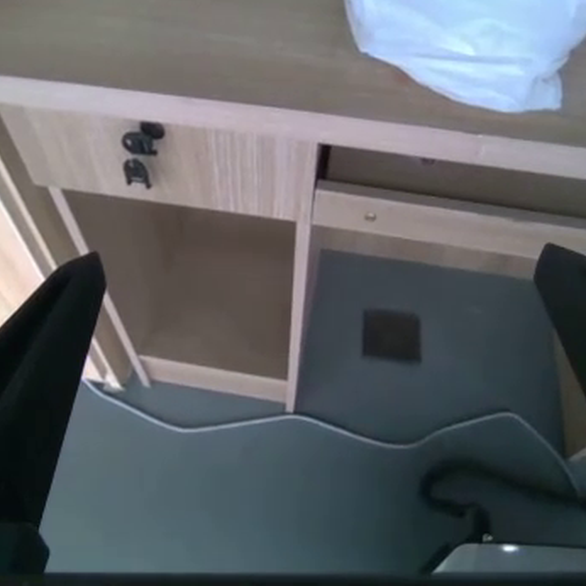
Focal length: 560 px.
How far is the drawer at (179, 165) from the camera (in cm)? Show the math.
Real span: about 26.1 cm
Edges: (17, 145), (308, 182)
Apparent span = sqrt((308 - 17)^2 + (182 - 145)^2) = 293 px
Depth = focal length * real span / apparent span = 560 * 26.1 / 293 = 49.9 cm
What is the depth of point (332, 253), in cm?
113.9
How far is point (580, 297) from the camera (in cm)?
11.0
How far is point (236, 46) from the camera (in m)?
0.439
